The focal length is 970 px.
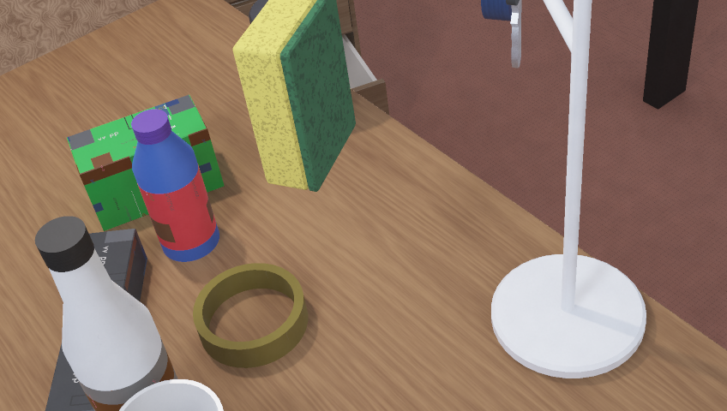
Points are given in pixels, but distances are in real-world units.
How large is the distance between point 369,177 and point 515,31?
536 mm

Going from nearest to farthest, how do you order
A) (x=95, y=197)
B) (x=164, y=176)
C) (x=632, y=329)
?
(x=632, y=329)
(x=164, y=176)
(x=95, y=197)

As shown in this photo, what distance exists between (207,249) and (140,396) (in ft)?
0.826

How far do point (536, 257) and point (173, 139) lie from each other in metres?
0.320

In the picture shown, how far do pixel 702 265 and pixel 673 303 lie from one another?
4.54 inches

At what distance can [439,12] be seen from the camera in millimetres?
2598

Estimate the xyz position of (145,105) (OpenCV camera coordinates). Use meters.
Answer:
(-0.235, -0.108, 1.041)

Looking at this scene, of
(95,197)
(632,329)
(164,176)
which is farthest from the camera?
(95,197)

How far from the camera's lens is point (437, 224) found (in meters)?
0.862

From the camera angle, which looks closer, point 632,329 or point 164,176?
point 632,329

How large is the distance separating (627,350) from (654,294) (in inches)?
45.64

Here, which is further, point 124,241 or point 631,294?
point 124,241

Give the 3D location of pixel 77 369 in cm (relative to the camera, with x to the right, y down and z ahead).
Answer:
(-18.3, 10.5, 61.9)

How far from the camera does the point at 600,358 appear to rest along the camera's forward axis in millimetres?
723

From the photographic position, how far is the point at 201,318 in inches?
30.81

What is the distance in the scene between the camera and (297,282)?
799 millimetres

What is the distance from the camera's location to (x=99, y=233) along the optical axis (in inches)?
33.29

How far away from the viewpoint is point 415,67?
2.433 metres

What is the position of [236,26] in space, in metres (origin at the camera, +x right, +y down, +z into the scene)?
(-0.149, -0.209, 1.132)

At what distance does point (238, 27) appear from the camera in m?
1.130

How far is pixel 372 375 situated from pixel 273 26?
12.48 inches

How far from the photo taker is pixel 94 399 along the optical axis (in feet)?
2.100
